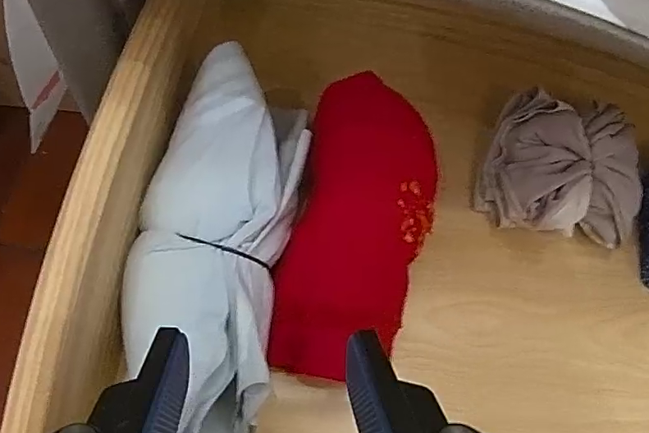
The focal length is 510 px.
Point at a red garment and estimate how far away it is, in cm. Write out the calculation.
Position in the image: (371, 174)
Endpoints: (319, 376), (393, 90)
Size in pixels = sqrt((393 - 319)^2 + (376 - 90)^2) = 295 px
Physical size ≈ 11.5 cm
Distance from the camera = focal length * physical size / size in pixels = 510 * 11.5 / 295 = 19.9 cm
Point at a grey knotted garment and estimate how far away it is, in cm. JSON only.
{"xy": [558, 170], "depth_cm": 20.0}
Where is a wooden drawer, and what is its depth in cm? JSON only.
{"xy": [540, 341], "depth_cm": 20.7}
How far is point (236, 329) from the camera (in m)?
0.16
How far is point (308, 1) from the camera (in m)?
0.27
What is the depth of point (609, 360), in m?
0.20
